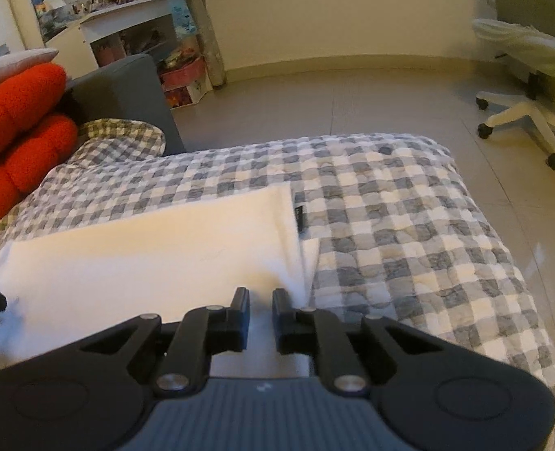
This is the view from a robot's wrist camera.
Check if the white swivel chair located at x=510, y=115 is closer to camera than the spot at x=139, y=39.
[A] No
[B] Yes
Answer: [B] Yes
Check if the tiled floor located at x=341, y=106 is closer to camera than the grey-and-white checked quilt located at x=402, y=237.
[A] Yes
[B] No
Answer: [B] No
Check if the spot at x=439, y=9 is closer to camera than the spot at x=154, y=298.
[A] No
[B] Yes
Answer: [A] No
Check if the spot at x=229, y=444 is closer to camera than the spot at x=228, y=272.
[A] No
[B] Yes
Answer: [B] Yes
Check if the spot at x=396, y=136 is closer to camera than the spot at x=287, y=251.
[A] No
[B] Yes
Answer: [A] No
